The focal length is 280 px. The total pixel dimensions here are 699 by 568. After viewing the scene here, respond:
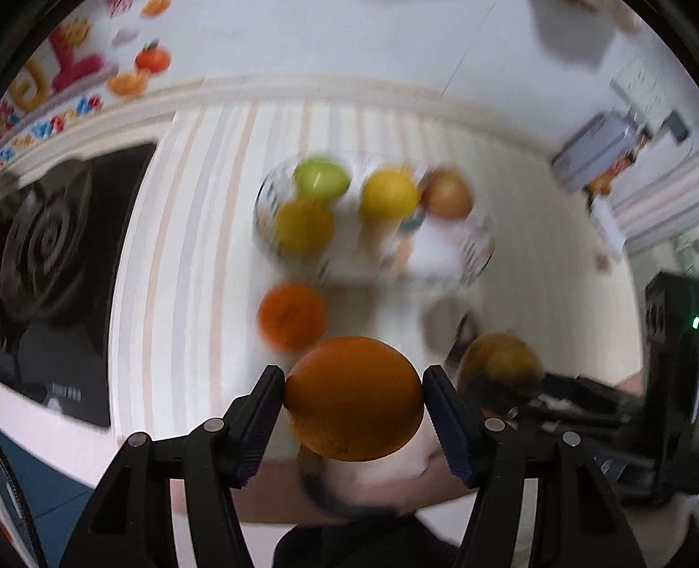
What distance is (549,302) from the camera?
1.132 ft

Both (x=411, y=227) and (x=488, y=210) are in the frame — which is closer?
(x=411, y=227)

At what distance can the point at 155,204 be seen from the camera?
28.5cm

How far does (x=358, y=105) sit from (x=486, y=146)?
0.769 feet

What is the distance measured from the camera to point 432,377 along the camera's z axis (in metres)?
0.100

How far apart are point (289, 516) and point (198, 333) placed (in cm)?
22.2

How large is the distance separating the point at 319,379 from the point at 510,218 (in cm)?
40.3

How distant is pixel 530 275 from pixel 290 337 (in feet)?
1.133

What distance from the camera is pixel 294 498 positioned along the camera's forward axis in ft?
0.736

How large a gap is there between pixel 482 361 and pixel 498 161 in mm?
409

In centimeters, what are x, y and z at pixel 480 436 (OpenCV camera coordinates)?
(3.8, 4.3, 6.5)

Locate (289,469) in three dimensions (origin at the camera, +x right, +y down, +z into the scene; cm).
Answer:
(-6.2, 18.8, 23.4)

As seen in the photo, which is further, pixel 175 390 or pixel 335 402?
pixel 175 390

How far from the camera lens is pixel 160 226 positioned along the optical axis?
27.9 cm

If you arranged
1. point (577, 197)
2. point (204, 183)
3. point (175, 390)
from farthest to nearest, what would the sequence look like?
1. point (577, 197)
2. point (204, 183)
3. point (175, 390)

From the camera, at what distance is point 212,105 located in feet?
1.098

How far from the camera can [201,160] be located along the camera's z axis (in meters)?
0.312

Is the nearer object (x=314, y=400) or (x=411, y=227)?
(x=314, y=400)

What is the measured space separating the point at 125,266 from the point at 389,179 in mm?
323

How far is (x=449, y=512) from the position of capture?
58.8 centimetres

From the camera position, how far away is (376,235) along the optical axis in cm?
31.2

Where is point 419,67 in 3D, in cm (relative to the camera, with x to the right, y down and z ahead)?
(10.0, -31.9, 30.9)

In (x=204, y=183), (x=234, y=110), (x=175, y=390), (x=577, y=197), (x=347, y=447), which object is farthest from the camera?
(x=577, y=197)
